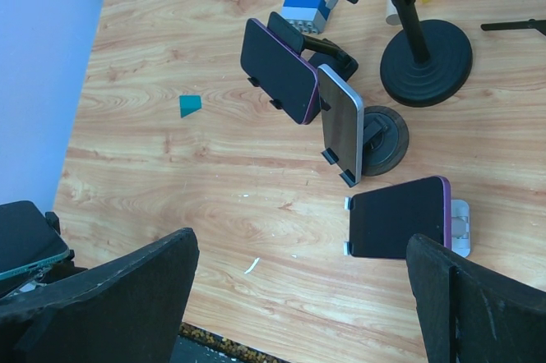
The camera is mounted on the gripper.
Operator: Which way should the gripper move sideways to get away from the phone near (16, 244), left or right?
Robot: Right.
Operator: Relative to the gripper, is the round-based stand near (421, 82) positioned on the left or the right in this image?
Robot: Right.
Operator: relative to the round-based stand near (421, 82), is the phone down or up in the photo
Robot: Down.
